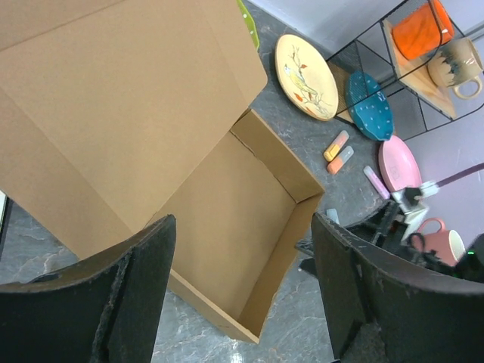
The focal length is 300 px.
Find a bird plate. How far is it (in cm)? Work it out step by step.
Pixel: (306, 79)
Edges: (283, 35), (327, 119)
Size in pixels = √((327 - 283)² + (119 - 35)²) = 95 px
Actual size ≈ 20.2 cm
Distance = focal length × actual size / size in pixels = 300 × 20.2 / 95 = 63.8 cm
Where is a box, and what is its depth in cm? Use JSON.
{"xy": [125, 94], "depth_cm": 28.7}
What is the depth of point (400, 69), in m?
0.590
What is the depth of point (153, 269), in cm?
11.3
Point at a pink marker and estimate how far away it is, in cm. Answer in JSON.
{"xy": [368, 172], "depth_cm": 71.4}
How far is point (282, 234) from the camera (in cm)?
48.8
